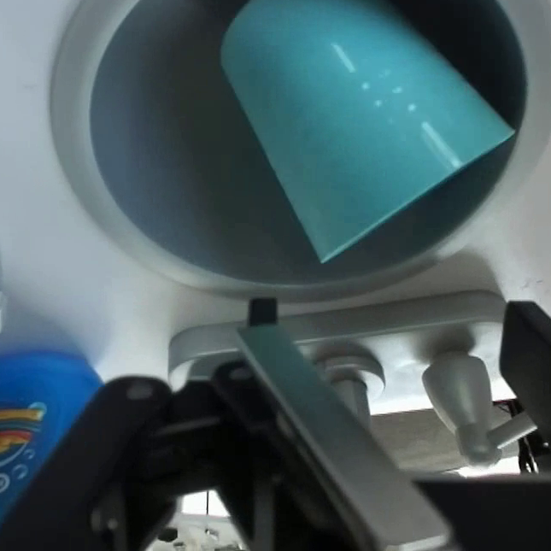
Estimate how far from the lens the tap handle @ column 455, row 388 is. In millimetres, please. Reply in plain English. In this image, the depth of the tap handle @ column 455, row 388 is roughly 268 mm.
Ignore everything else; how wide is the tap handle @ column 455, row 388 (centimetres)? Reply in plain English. The real-world width of the tap handle @ column 455, row 388 is close to 2.3 cm.
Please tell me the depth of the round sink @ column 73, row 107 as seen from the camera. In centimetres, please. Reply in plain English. The round sink @ column 73, row 107 is at a depth of 19.4 cm.
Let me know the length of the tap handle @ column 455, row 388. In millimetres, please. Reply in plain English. Lengthwise, the tap handle @ column 455, row 388 comes in at around 48 mm.
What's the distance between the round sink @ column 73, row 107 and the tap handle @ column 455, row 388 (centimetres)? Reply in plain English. The vector from the round sink @ column 73, row 107 to the tap handle @ column 455, row 388 has a length of 18.9 cm.
